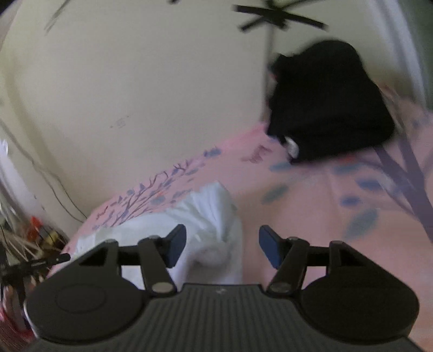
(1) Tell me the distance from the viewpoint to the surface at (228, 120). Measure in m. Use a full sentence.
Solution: The distance between the lens and the surface at (228, 120) is 0.478 meters.
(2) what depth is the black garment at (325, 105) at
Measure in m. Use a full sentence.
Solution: Seen from the camera, the black garment at (325, 105) lies at a depth of 0.218 meters.
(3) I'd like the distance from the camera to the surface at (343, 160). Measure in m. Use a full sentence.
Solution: The picture puts the surface at (343, 160) at a depth of 0.242 meters.
